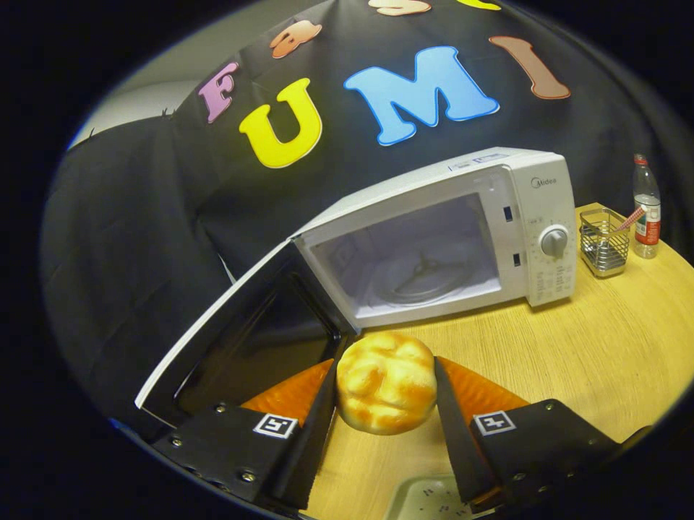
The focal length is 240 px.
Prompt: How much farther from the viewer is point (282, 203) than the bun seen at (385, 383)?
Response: Approximately 25.8 inches

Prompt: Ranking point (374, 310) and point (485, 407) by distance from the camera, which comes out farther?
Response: Point (374, 310)

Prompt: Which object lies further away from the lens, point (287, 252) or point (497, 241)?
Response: Point (287, 252)

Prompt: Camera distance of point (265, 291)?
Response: Approximately 10.7 inches

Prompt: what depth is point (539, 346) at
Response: Approximately 8.1 inches

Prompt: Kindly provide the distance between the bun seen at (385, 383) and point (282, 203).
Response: Approximately 29.7 inches

